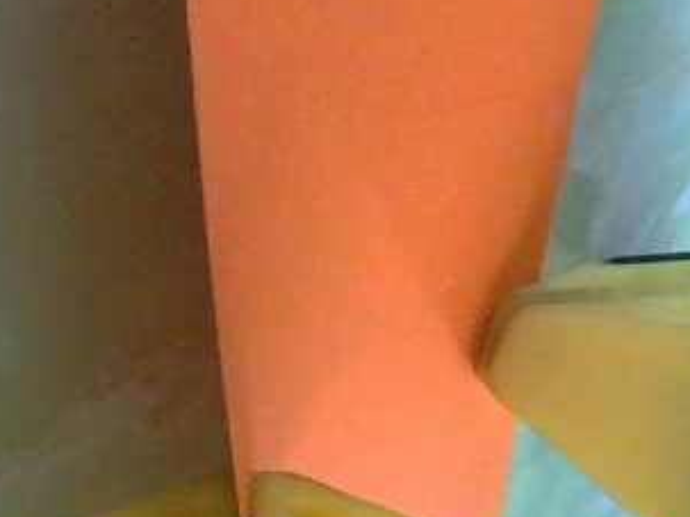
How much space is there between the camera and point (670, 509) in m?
0.129

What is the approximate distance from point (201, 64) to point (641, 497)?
3.48 inches

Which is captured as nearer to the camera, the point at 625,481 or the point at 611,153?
the point at 625,481

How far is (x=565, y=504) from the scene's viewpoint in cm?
21.5

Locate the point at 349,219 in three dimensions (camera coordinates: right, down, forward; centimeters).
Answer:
(0.0, -0.5, 10.7)

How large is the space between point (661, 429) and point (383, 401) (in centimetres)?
3.8

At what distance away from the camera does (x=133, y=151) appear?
8.1 cm

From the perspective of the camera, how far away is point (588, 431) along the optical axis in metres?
0.135

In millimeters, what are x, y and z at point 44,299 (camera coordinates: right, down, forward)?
(-27, 4, 79)

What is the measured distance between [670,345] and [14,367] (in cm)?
8.9

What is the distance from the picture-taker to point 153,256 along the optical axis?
0.088m

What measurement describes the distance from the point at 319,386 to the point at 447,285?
2.7 centimetres

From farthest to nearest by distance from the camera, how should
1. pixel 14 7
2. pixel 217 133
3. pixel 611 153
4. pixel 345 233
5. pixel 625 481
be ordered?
pixel 611 153 > pixel 625 481 > pixel 345 233 > pixel 217 133 > pixel 14 7

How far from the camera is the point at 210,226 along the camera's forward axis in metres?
0.092

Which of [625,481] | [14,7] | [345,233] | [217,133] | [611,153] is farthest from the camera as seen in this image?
[611,153]

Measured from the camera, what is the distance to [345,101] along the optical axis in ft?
0.327

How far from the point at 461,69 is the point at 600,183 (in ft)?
0.201

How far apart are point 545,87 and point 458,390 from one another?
4.8 centimetres

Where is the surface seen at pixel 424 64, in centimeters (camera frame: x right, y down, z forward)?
(1.0, -2.3, 10.8)

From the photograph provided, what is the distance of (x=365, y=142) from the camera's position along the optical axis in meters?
0.105

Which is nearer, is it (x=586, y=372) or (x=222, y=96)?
(x=222, y=96)

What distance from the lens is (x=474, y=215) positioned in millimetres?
129

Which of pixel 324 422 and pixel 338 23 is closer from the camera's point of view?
pixel 338 23
